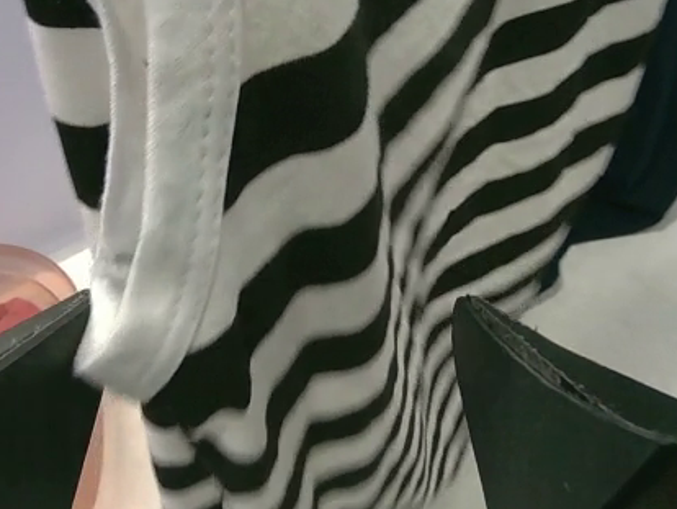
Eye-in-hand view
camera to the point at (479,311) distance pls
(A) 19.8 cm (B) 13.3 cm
B
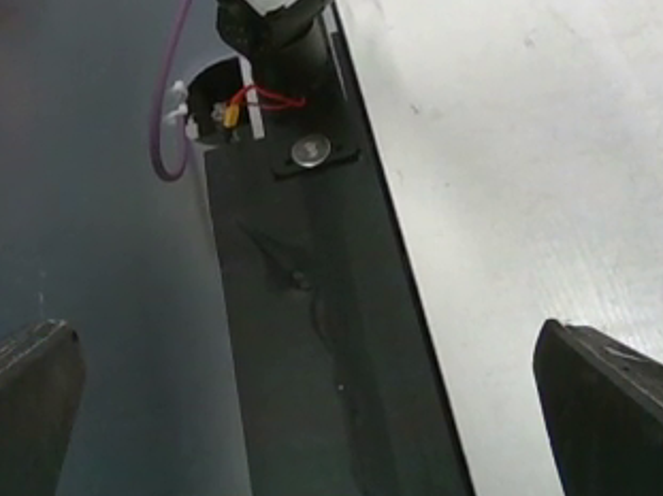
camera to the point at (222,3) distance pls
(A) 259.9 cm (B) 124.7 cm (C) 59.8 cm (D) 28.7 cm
C
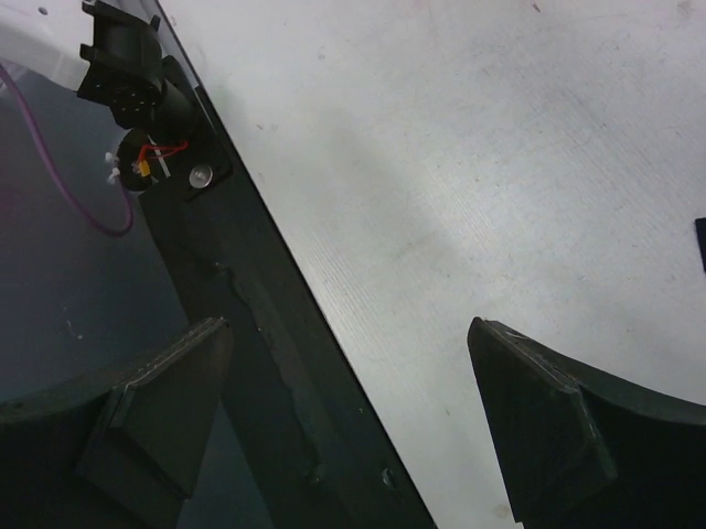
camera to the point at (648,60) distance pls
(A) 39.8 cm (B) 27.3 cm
A
